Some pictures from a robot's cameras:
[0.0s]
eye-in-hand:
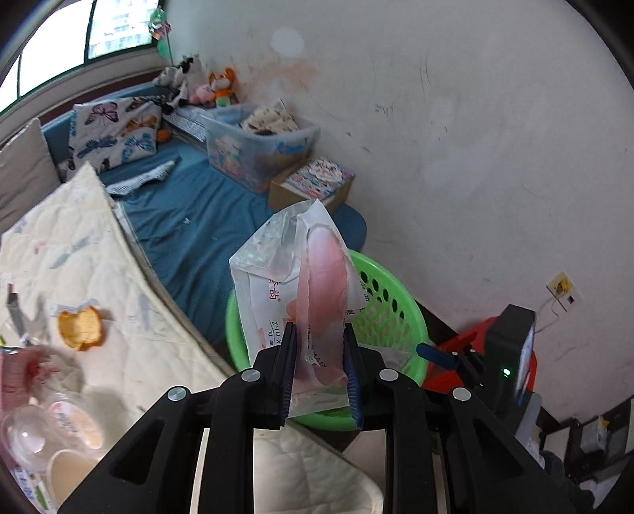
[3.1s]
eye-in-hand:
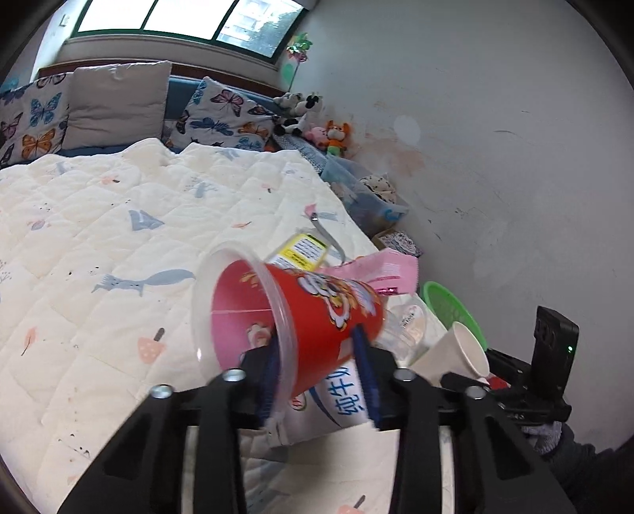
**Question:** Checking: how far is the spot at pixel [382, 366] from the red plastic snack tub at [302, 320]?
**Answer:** 3.6 centimeters.

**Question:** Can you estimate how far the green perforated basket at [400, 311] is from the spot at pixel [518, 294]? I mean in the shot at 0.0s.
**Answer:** 70.1 centimeters.

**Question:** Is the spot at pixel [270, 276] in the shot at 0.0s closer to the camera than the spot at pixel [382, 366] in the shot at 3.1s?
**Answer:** Nope.

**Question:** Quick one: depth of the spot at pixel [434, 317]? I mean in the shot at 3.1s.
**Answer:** 38.9 centimeters.

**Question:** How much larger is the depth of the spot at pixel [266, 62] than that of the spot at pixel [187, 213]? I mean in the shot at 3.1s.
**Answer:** 134.1 centimeters.

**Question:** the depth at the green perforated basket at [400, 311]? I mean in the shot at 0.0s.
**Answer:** 36.5 centimeters.

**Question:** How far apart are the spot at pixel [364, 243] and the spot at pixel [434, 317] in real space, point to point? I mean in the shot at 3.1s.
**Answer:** 18.9 centimeters.

